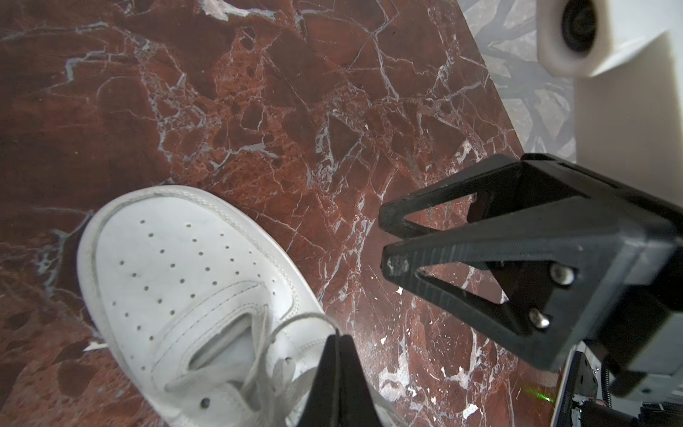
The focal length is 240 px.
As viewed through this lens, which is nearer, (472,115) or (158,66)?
(158,66)

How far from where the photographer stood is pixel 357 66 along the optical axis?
0.903 feet

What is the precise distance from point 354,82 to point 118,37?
19.9cm

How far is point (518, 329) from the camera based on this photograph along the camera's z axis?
103mm

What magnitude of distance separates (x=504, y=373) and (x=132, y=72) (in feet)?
1.575

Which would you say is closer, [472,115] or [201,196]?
[201,196]

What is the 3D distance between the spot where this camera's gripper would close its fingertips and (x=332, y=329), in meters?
0.071

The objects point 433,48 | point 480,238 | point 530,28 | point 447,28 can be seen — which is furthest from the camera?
point 530,28

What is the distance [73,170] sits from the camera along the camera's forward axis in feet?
0.464

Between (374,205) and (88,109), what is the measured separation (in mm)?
226

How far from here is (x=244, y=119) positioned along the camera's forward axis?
198 mm

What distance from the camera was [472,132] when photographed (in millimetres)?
379

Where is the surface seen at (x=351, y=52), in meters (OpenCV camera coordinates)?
(0.013, -0.171, 0.273)

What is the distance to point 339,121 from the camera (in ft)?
0.813

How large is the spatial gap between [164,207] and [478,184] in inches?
6.43

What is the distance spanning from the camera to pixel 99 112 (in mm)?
152

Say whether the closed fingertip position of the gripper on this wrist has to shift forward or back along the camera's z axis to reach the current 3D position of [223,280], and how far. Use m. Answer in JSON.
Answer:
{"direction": "forward", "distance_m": 0.022}

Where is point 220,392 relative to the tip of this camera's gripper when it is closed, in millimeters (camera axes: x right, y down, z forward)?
(-47, 16, 1)

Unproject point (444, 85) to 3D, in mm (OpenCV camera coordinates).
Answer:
(158, -180, 361)

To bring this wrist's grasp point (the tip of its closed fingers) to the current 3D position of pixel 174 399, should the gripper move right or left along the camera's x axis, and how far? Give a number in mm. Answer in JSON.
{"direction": "left", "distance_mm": 65}

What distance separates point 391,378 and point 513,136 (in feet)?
1.485

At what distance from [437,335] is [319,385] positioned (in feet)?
0.787

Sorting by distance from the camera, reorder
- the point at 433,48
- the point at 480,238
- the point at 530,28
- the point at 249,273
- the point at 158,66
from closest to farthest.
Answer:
the point at 480,238 < the point at 249,273 < the point at 158,66 < the point at 433,48 < the point at 530,28

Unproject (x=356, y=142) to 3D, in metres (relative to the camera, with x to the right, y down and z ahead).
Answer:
(0.017, -0.069, 0.254)

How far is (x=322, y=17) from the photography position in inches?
10.26

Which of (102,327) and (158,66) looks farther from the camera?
(158,66)

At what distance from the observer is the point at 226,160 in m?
0.185
